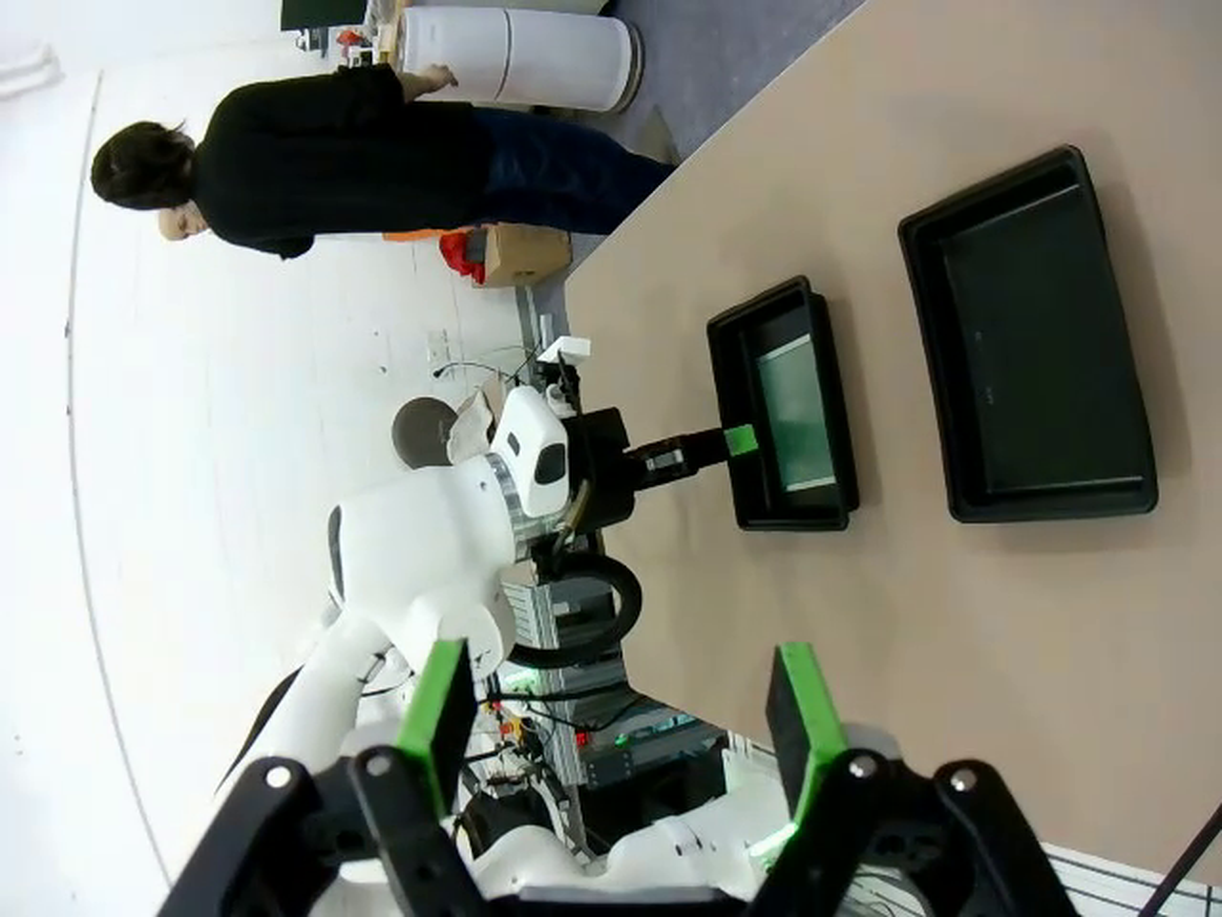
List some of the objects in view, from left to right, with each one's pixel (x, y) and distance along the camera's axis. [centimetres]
1. red bag: [453, 249], 330.6 cm
2. white cylindrical bin: [495, 56], 209.6 cm
3. cardboard box: [514, 255], 303.2 cm
4. black plastic tray: [737, 337], 59.6 cm
5. green rectangular sheet: [789, 377], 55.1 cm
6. black plastic tray: [1041, 415], 34.2 cm

